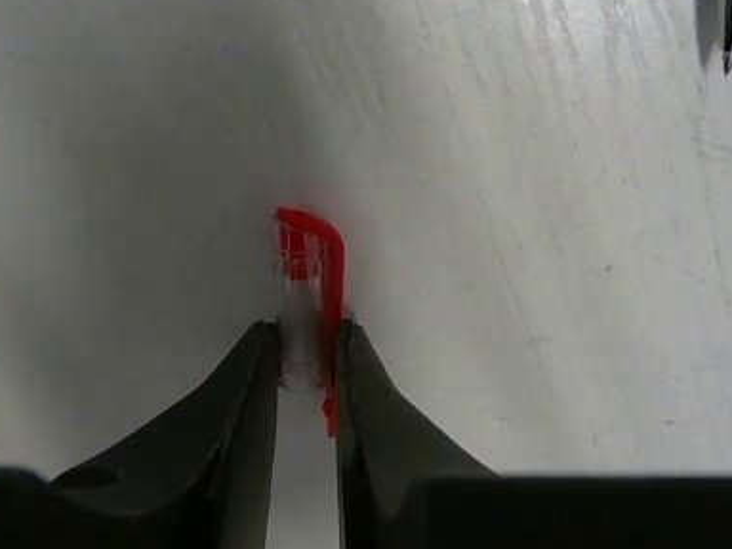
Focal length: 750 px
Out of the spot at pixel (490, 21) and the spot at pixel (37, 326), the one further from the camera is the spot at pixel (37, 326).
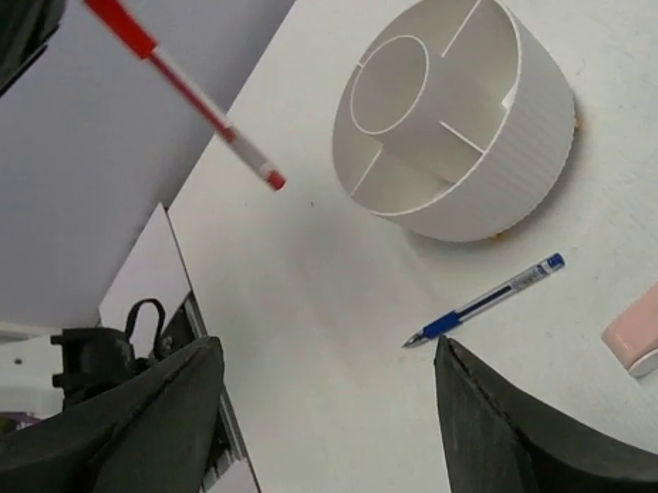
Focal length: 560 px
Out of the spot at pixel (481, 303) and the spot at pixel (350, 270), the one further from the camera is the spot at pixel (350, 270).
